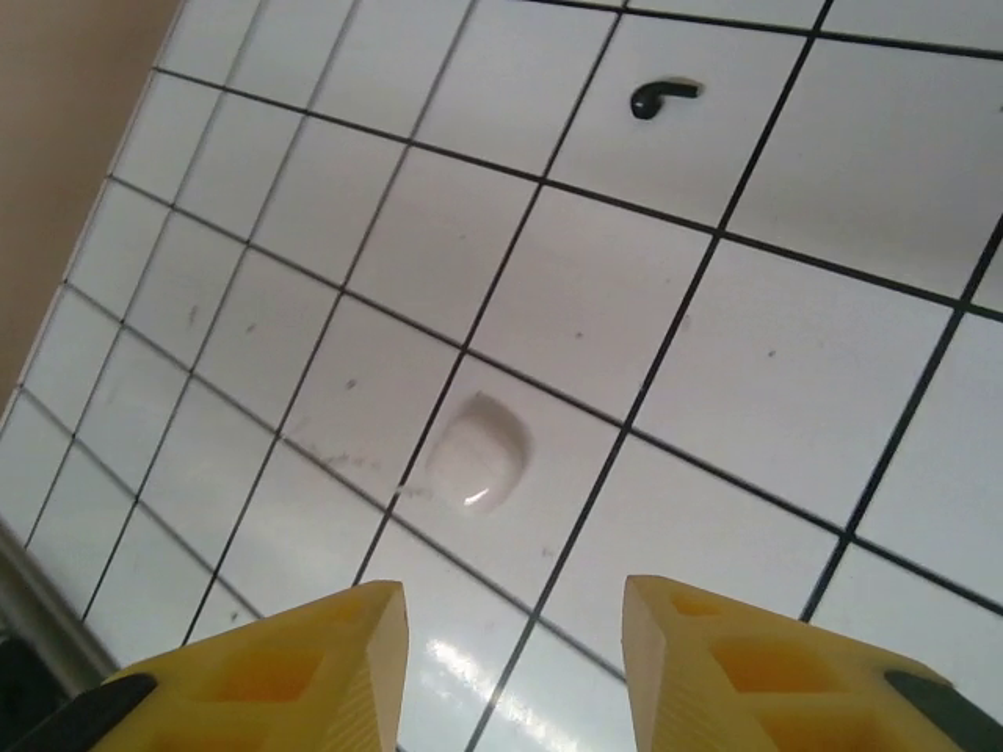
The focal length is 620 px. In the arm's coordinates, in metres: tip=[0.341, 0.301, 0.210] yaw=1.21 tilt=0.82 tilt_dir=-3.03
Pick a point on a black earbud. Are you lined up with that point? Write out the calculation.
Black earbud: pixel (649, 97)
Where the gripper would land if lowered straight down: (715, 562)
Error right in the image ≈ -0.008 m
Error up in the image ≈ 0.222 m
Image right, in the arm's axes = (cos(yaw), sin(yaw)) = (cos(1.21), sin(1.21)) = (0.353, 0.936)
Image up, in the arm's axes = (-sin(yaw), cos(yaw)) = (-0.936, 0.353)
Move = error right × image right + error up × image up = -0.008 × (0.353, 0.936) + 0.222 × (-0.936, 0.353) = (-0.211, 0.071) m
Target = tip + move = (0.341, 0.301) + (-0.211, 0.071) = (0.130, 0.372) m
Length of the move = √((-0.211)² + 0.071²) = 0.223 m
Lined up (within 0.02 m)? 0.223 ≥ 0.02, so no
